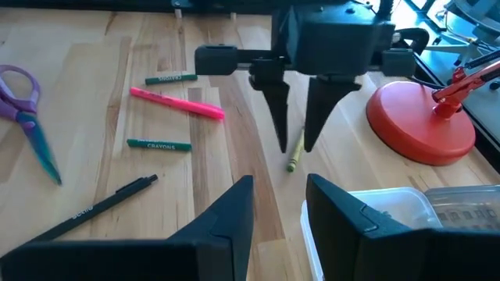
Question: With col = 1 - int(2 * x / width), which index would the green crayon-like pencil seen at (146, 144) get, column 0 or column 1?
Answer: Column 1

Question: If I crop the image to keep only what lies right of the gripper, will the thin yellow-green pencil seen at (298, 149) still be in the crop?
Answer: Yes

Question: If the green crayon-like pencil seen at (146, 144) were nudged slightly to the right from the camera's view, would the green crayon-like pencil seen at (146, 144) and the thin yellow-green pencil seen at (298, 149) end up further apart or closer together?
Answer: Closer together

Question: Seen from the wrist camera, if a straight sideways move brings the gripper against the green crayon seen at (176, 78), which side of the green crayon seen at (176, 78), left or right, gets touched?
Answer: Right

